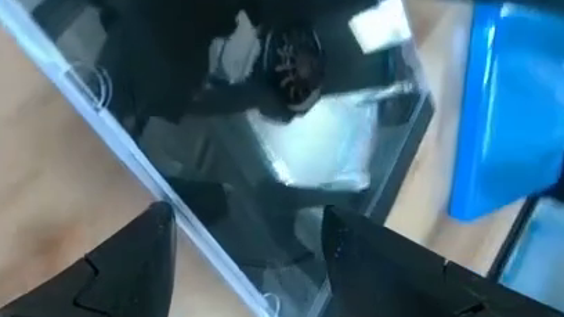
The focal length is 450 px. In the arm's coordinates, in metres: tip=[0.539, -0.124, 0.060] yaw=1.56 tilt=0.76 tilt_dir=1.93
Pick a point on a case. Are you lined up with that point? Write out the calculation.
Case: at (202, 7)
Where the gripper would land if lowered straight down: (193, 207)
Gap right in the picture ≈ 0.003 m
Gap up in the picture ≈ 0.056 m
Picture right, in the arm's axes = (cos(yaw), sin(yaw)) = (cos(1.56), sin(1.56)) = (0.011, 1.000)
Picture up, in the arm's axes = (-sin(yaw), cos(yaw)) = (-1.000, 0.011)
Move = gap right · picture right + gap up · picture up = 0.003 · (0.011, 1.000) + 0.056 · (-1.000, 0.011) = (-0.056, 0.004) m
Target = tip + move = (0.539, -0.124) + (-0.056, 0.004) = (0.483, -0.120) m
Distance to move = √((-0.056)² + 0.004²) = 0.056 m
Lined up (within 0.02 m)? 0.056 ≥ 0.02, so no
